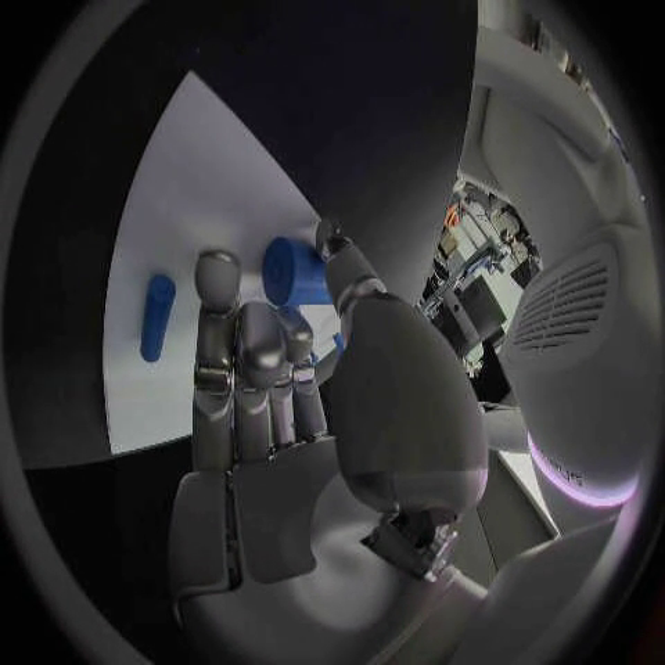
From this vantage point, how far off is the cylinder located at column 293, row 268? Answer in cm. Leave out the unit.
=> 10.5
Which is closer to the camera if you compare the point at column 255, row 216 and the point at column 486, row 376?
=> point at column 255, row 216
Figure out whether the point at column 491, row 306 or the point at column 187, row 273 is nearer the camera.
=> point at column 187, row 273
